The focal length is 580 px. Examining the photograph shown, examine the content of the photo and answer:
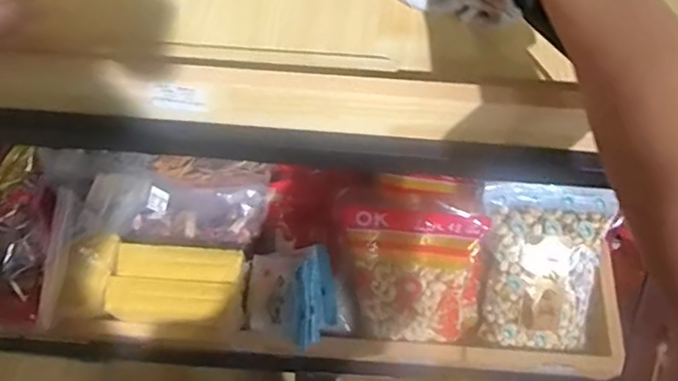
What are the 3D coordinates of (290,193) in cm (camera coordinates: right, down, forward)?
(-6.2, 0.4, 75.0)

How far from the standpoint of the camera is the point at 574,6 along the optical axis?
32.1 cm

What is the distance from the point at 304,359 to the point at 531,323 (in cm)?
27.3

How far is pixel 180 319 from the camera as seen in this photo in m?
0.659

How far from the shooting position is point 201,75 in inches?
15.53

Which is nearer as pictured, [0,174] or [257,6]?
[257,6]

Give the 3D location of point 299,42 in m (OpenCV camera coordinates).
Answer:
(-0.033, -0.122, 0.479)

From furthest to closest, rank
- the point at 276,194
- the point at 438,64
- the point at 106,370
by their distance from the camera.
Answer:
the point at 106,370 > the point at 276,194 > the point at 438,64

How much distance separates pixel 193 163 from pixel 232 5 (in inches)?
10.87

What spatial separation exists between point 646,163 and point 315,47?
28.3cm

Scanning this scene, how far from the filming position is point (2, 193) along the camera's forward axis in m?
0.661

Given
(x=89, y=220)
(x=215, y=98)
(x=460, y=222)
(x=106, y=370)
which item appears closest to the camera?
(x=215, y=98)

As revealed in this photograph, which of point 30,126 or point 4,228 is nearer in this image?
point 30,126

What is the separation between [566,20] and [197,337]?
1.777ft

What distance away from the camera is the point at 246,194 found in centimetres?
73.3

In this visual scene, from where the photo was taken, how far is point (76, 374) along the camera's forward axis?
3.635ft

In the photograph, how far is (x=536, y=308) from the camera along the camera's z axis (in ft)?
2.177

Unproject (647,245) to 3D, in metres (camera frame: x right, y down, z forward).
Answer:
(0.139, 0.025, 0.262)

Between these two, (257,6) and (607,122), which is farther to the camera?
(257,6)

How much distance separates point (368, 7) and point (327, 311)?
0.350 m

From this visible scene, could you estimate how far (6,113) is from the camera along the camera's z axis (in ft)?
1.387

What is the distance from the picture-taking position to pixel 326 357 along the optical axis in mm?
699

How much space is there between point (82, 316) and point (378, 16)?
1.546 ft
